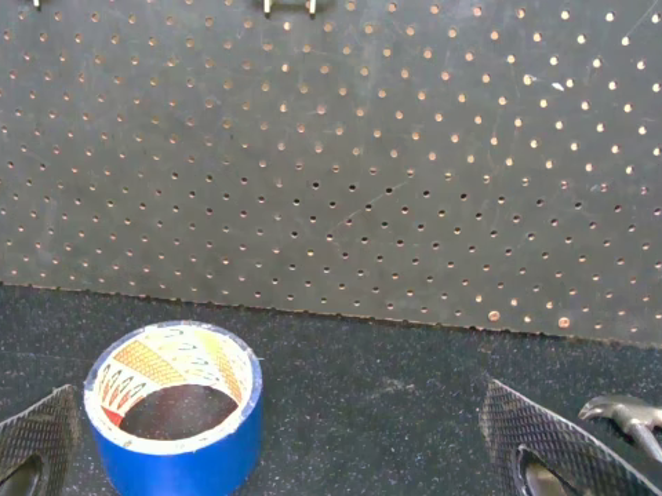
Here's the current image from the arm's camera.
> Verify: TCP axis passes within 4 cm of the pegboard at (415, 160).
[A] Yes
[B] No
B
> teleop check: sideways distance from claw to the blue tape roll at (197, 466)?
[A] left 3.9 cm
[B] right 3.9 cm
A
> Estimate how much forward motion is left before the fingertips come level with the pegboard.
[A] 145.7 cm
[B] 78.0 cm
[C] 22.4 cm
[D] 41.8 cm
C
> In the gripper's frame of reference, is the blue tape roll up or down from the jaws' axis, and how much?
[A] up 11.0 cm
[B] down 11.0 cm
B
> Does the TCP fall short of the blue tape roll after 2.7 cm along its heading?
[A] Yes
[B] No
A
